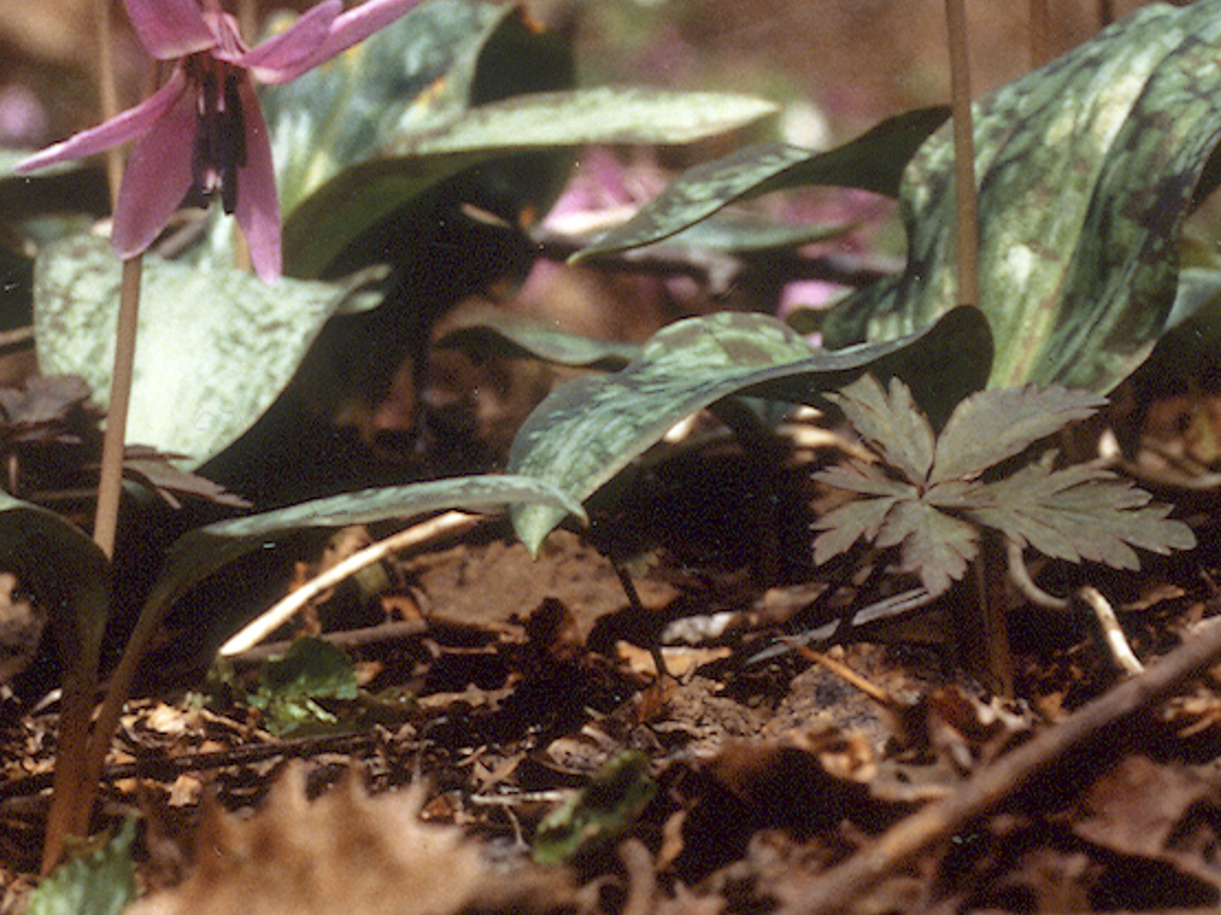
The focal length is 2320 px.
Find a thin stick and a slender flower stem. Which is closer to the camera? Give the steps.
Thin stick: at (997, 788), depth ~ 18.8 cm
Slender flower stem: at (80, 685), depth ~ 22.2 cm
Depths: 18.8 < 22.2
Closer: thin stick
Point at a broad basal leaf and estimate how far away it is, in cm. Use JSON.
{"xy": [1175, 146], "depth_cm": 25.8}
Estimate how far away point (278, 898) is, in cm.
18.9
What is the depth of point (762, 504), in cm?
30.4
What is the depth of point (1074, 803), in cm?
20.1
